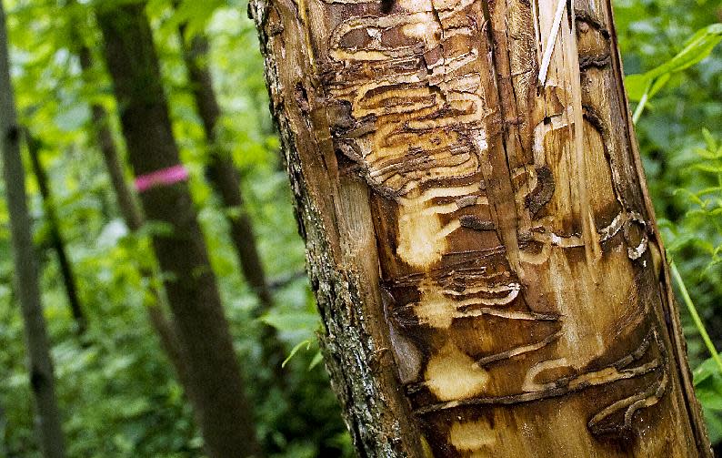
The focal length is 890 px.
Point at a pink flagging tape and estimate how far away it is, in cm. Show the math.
Pixel: (162, 178)
Endpoints: (135, 185), (187, 170)
Span in the image = sqrt((187 - 135)^2 + (185 - 170)^2) = 54 px
Real span: about 22.0 cm
Depth = focal length * real span / span in the image = 890 * 22.0 / 54 = 362.6 cm
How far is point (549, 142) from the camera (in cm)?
179.9
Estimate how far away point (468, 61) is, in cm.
179.3
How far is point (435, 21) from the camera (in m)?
1.789
